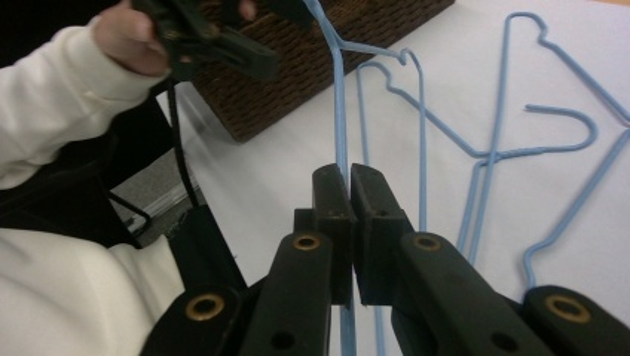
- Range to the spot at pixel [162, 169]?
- 146.4 cm
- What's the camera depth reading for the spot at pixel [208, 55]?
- 21.6 cm
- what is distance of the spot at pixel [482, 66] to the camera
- 36.5 cm
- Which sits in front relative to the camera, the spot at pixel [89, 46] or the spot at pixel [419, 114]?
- the spot at pixel [89, 46]
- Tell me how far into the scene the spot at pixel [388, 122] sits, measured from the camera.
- 35.8 cm
